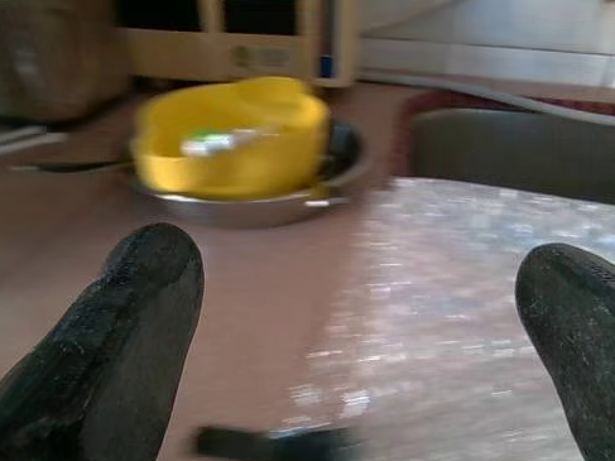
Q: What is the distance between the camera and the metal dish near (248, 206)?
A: Approx. 0.290 m
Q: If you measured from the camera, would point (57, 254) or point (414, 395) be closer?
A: Point (414, 395)
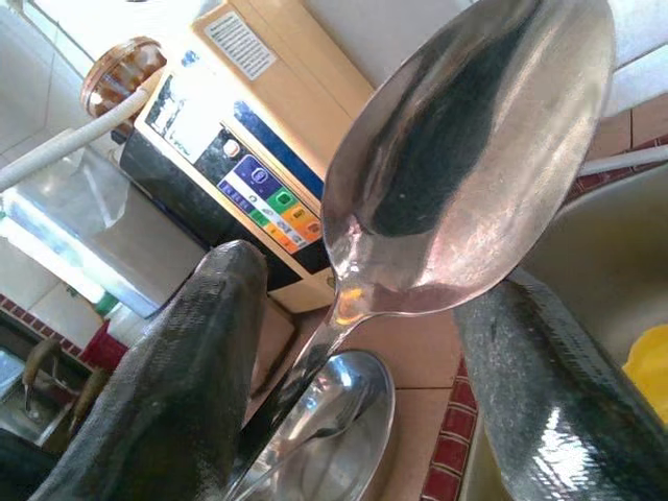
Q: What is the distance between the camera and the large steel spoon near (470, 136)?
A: Approx. 0.089 m
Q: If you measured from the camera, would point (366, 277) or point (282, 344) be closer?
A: Point (366, 277)
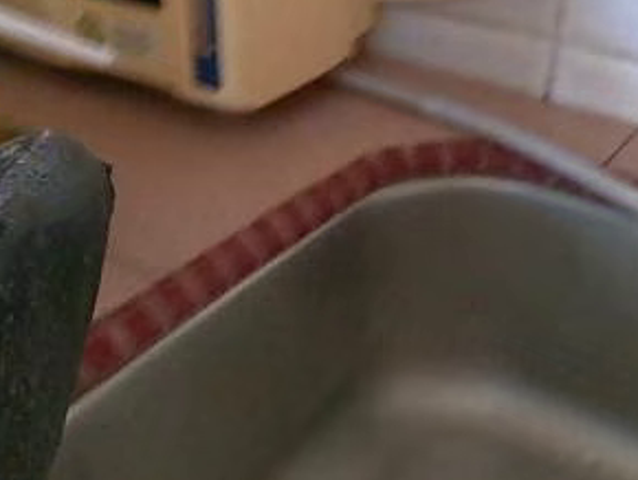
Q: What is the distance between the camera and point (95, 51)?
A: Approx. 0.457 m
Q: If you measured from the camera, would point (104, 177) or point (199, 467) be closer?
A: Point (104, 177)
